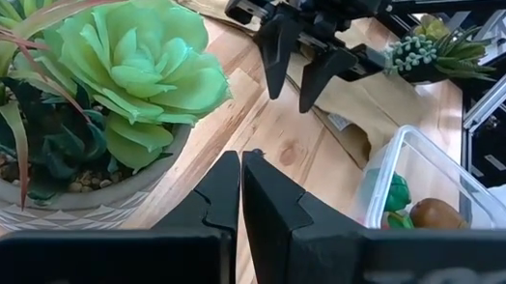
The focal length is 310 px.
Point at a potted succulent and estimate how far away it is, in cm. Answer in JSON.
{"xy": [434, 56], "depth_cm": 47.9}
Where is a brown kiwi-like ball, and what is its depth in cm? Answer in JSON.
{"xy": [434, 214], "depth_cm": 34.6}
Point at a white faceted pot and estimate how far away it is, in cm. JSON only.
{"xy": [97, 210], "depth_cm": 14.0}
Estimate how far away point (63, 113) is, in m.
0.12
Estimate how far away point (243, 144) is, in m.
0.34
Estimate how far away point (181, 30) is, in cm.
16.9
